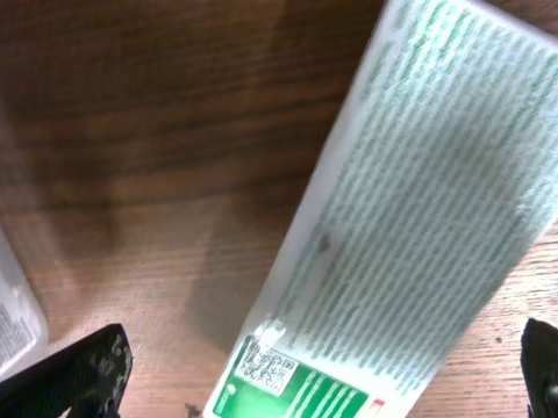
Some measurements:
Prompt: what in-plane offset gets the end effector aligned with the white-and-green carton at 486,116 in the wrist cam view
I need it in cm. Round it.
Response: right: 3 centimeters, up: 6 centimeters

